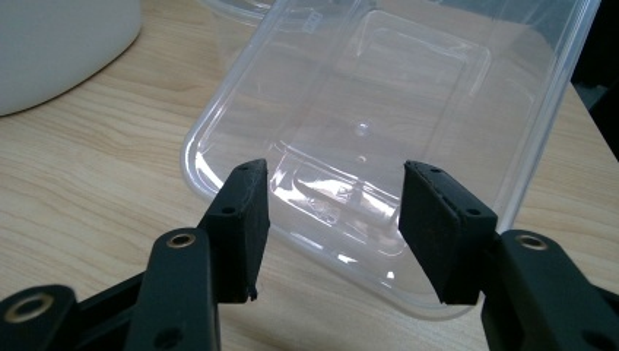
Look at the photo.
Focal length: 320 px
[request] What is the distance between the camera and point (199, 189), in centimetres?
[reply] It's about 17.5 centimetres away.
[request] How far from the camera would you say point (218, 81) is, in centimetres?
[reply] It's 24.3 centimetres away.
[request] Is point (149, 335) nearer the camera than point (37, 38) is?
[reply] yes
